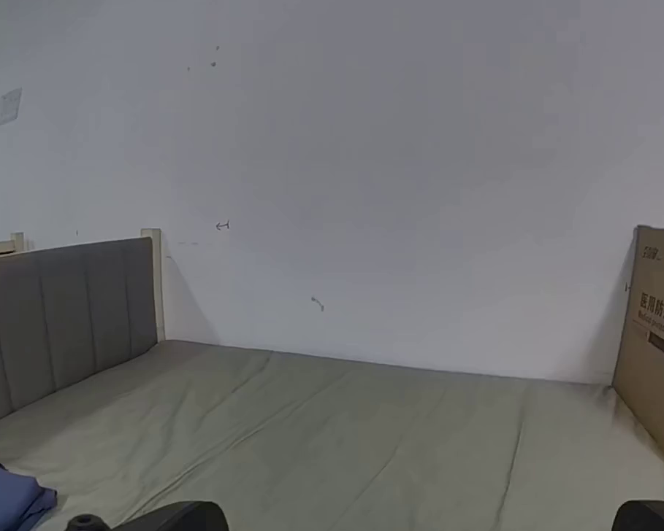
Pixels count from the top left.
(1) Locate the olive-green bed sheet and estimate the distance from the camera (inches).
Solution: (383, 504), 22 inches
